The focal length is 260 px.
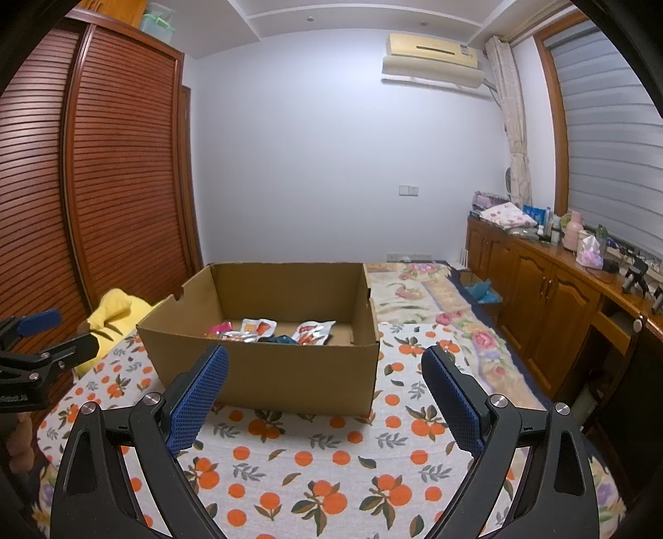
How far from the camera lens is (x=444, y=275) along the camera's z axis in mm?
1330

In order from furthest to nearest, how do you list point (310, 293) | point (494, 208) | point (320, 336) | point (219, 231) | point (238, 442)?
point (219, 231), point (494, 208), point (310, 293), point (320, 336), point (238, 442)

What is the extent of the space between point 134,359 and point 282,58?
236.2 centimetres

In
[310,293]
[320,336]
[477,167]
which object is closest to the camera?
[320,336]

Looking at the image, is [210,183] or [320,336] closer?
[320,336]

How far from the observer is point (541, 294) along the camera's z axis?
3.356ft

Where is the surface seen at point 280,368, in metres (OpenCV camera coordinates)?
(-0.047, 0.100, 0.255)

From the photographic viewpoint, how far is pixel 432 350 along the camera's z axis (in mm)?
101

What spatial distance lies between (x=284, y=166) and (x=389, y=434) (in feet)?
6.823

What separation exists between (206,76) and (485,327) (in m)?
2.816

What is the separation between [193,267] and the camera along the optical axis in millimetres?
1358

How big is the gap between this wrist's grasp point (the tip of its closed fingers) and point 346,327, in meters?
0.352

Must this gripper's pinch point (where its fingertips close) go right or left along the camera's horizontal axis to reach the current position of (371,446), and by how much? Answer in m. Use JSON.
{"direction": "right", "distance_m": 0.052}

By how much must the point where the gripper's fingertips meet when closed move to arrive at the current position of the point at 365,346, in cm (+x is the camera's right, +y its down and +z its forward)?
(3.8, 3.2, 10.7)

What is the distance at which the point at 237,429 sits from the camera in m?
0.263

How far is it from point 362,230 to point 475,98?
65.76 inches

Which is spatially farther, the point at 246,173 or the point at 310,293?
the point at 246,173

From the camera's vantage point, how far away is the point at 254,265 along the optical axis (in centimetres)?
46.6

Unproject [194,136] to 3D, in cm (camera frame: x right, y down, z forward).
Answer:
(-120.7, -127.9, 188.7)

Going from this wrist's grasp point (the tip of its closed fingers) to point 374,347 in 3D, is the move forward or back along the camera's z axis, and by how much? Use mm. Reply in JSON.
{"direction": "forward", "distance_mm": 108}

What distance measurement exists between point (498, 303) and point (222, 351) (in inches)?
73.27

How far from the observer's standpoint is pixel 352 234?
7.092 ft

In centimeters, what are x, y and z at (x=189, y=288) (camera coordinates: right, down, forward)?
(-23.3, 2.3, 39.5)

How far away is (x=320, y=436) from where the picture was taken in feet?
0.847

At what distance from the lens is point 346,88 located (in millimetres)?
1681

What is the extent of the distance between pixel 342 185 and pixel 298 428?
6.479ft

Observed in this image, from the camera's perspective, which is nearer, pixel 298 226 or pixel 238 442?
pixel 238 442
